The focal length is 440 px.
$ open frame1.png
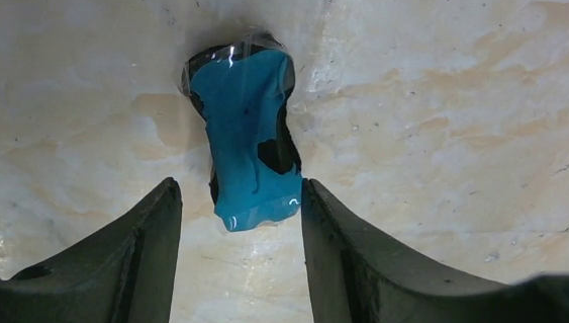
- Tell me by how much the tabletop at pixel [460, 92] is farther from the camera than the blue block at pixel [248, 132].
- 4.4 centimetres
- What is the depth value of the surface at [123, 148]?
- 16.5 centimetres
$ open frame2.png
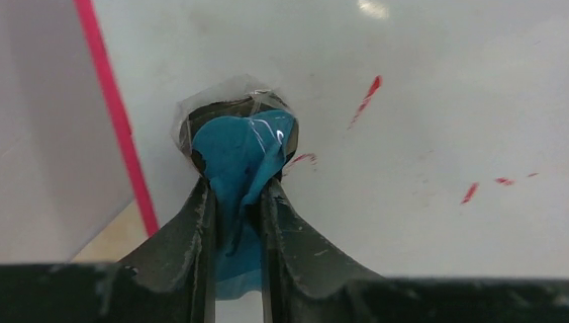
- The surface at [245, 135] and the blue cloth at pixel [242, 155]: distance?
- 0.6 centimetres
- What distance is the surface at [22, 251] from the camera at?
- 25.1 centimetres
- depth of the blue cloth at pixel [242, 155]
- 12.7 centimetres
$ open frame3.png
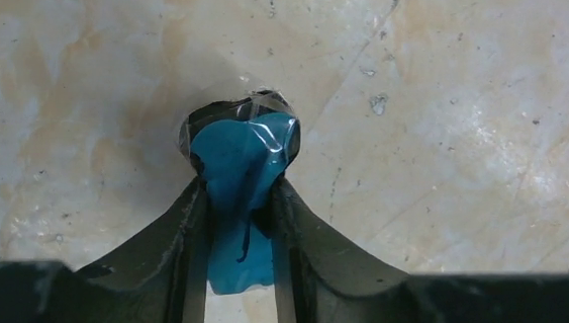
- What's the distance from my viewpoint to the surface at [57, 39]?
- 14.1 centimetres
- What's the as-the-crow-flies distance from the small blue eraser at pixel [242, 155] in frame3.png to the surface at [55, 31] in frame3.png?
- 8.0 centimetres
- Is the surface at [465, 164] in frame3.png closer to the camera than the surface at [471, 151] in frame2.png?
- No
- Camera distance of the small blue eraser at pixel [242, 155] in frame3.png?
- 12.7 centimetres
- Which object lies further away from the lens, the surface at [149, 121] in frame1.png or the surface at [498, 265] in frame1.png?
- The surface at [498, 265] in frame1.png
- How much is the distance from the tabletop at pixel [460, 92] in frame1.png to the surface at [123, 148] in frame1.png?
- 14.0 centimetres
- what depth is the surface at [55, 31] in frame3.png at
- 14.0 centimetres
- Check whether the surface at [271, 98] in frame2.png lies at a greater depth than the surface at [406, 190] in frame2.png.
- No
